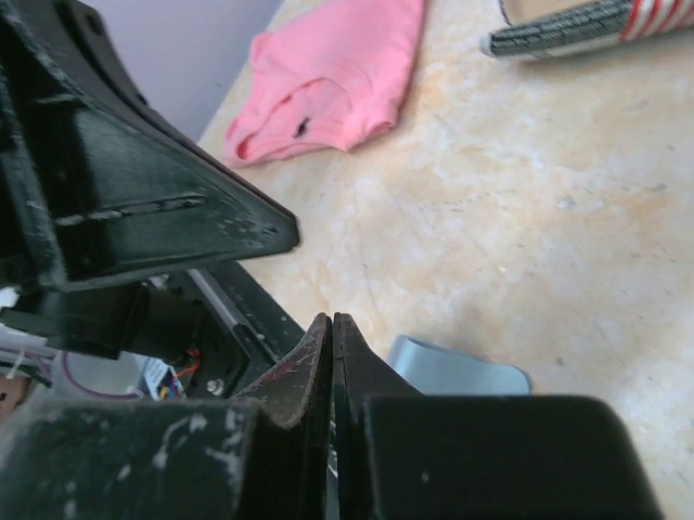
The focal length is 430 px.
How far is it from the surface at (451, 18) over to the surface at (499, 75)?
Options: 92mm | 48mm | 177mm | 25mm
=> 92mm
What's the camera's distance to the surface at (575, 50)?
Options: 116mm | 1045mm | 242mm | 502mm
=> 242mm
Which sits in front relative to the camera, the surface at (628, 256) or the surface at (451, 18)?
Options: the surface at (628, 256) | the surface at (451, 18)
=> the surface at (628, 256)
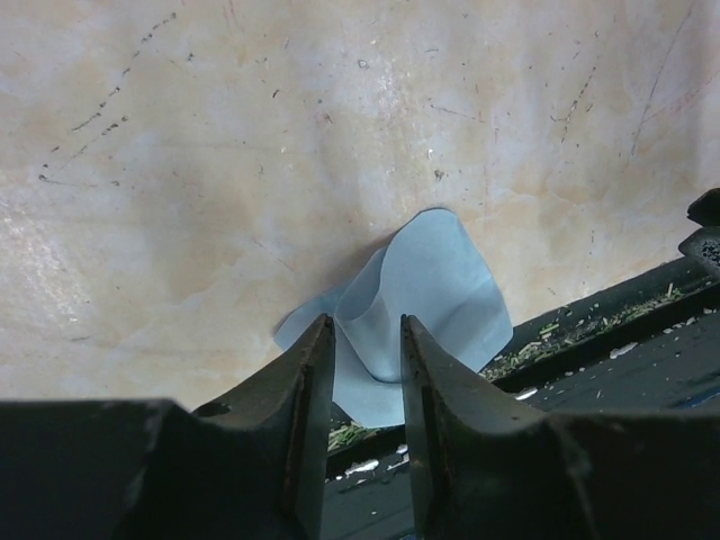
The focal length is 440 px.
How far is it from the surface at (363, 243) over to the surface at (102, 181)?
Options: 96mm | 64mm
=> 96mm
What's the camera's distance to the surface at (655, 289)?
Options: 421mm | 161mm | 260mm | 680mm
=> 260mm
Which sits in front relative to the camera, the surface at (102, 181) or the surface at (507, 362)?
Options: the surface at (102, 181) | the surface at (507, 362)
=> the surface at (102, 181)
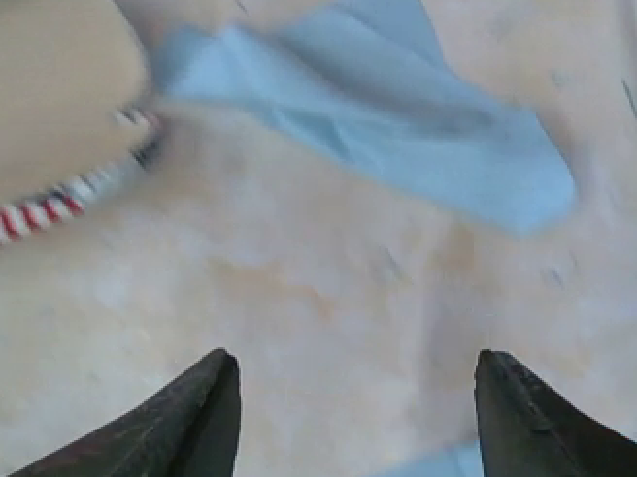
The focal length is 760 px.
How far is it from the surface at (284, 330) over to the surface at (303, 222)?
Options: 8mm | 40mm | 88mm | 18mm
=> 40mm
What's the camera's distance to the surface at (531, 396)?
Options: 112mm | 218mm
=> 112mm
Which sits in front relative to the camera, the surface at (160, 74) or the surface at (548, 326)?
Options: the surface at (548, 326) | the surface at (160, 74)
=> the surface at (548, 326)
